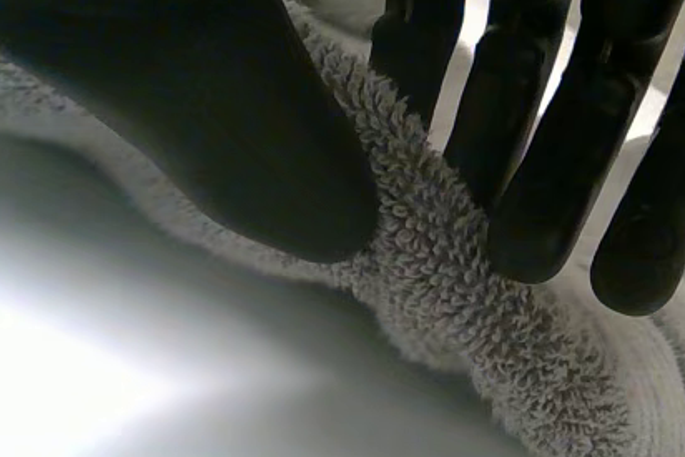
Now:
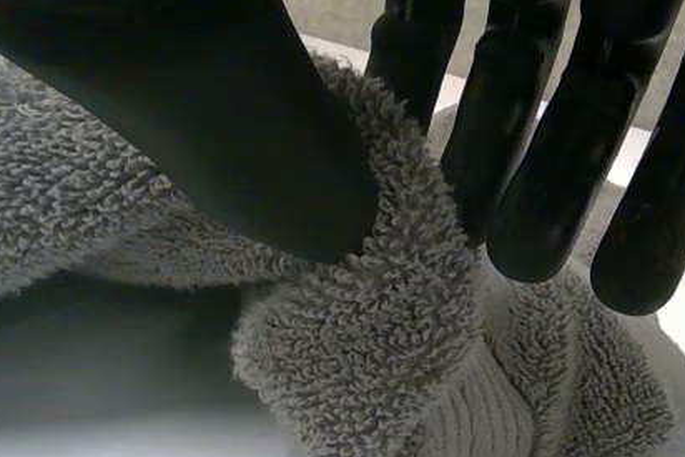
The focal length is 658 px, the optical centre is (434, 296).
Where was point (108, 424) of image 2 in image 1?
[310, 361]
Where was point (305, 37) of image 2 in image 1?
out of view
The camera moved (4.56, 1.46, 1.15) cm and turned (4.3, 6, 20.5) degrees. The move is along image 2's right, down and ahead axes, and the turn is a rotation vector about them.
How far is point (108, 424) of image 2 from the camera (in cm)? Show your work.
Same point in image 1: (310, 361)
Lens distortion: small
With the camera's turn undone = (310, 361) rotated by (-4.3, -6, -20.5) degrees = (277, 466)
Parallax in x = 277 − 108 = 169 px
Pixels from centre = 277 − 434 = -157 px
Depth = (focal length × move right − pixels from centre × move ahead) ÷ parallax = (658 × 4.56 − (-157) × 1.15) ÷ 169 = (3000.48 − (-180.55)) ÷ 169 = 3181.03 ÷ 169 = 18.8 cm
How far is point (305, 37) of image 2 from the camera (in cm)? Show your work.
Same point in image 1: out of view, so can't triangulate
Depth by eye ≈ 81.0 cm
